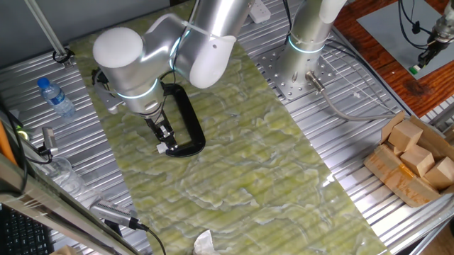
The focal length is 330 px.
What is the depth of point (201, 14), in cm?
62.0
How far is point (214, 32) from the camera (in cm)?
61.7
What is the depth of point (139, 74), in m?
0.66
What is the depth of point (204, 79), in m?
0.65
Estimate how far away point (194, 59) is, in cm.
63.4
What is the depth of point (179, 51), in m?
0.65
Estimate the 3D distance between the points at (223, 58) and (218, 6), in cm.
10.1
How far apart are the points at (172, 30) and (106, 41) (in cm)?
13.3
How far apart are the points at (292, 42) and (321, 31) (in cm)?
11.2
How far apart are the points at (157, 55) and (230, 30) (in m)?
0.15
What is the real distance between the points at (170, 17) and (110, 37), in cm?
14.6
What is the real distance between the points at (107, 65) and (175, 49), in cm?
13.4
